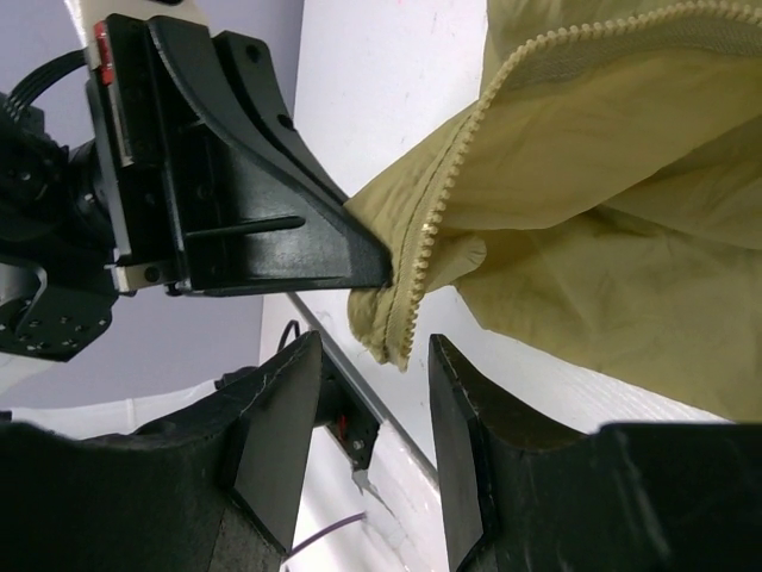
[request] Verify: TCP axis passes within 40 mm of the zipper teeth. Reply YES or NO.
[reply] NO
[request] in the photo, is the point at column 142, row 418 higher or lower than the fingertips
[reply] lower
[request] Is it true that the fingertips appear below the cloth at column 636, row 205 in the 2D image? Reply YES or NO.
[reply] YES
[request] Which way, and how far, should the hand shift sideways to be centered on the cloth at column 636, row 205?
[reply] right by 121 mm
